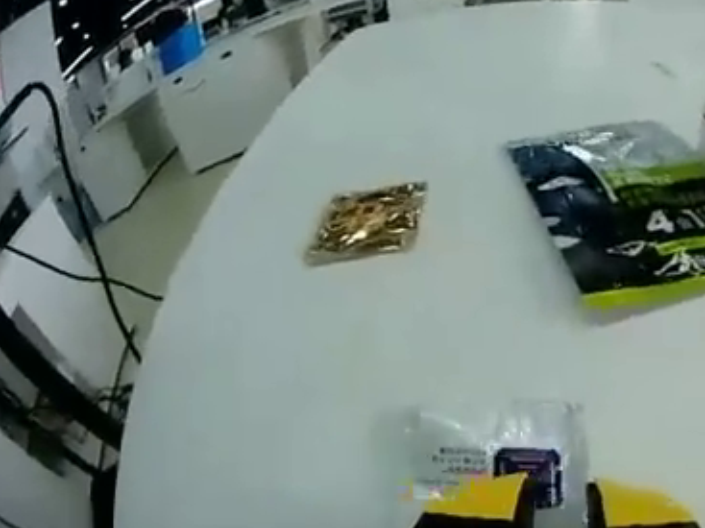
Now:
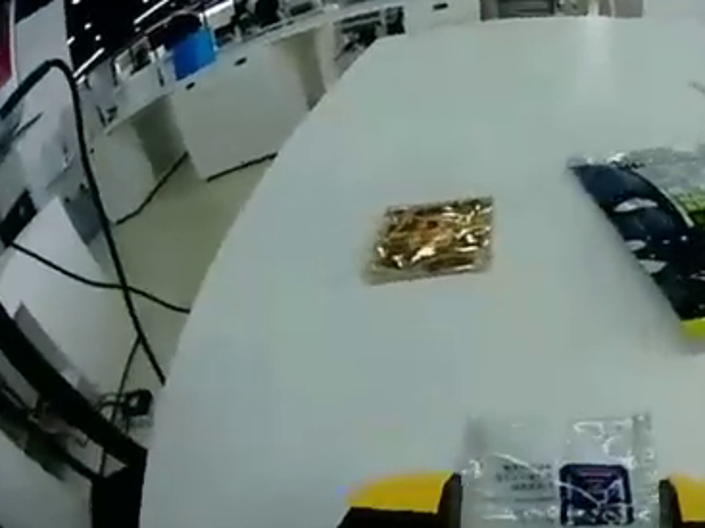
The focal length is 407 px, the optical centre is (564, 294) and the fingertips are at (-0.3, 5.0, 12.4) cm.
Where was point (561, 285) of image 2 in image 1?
[477, 262]
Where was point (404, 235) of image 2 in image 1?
[343, 220]
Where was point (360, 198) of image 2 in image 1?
[312, 187]
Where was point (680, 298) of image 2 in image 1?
[588, 272]
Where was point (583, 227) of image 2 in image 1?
[508, 206]
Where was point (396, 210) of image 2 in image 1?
[341, 197]
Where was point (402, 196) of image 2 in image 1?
[348, 184]
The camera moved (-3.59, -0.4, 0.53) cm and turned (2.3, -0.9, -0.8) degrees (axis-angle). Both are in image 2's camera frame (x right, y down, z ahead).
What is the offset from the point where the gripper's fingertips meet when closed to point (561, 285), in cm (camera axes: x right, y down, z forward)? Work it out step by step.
Same point in image 1: (477, 262)
Lens distortion: small
With the camera's turn undone = (477, 262) rotated by (-2.3, 0.9, 0.8) degrees = (484, 277)
Disparity in x = 484 - 561 = -77 px
Pixels from centre = 484 - 564 = -80 px
Depth = (focal length * move right - pixels from centre * move ahead) / disparity = (407 * (-3.59) - (-80) * 0.53) / (-77) = (-1461.13 - (-42.4)) / (-77) = -1418.73 / (-77) = 18.4 cm
Right of the camera = (x - centre x) * depth / focal length = (561 - 564) * 18.4 / 407 = -0.1 cm
Down from the camera = (y - centre y) * depth / focal length = (285 - 294) * 18.4 / 407 = -0.4 cm
Offset = (right, down, depth) - fingertips = (-0.1, -0.4, 18.4) - (-0.3, 5.0, 12.4) = (0.2, -5.4, 6.0) cm
Is that point where the fingertips would close? no
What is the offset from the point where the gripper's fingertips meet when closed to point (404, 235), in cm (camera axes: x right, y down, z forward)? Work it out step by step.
Same point in image 1: (343, 220)
Lens distortion: too large to triangulate
Depth by eye: about 19.9 cm
Right of the camera: about -8.3 cm
Down from the camera: about -3.1 cm
Offset = (right, down, depth) - fingertips = (-8.3, -3.1, 19.9) - (-0.3, 5.0, 12.4) = (-8.0, -8.1, 7.5) cm
Is that point where the fingertips would close? no
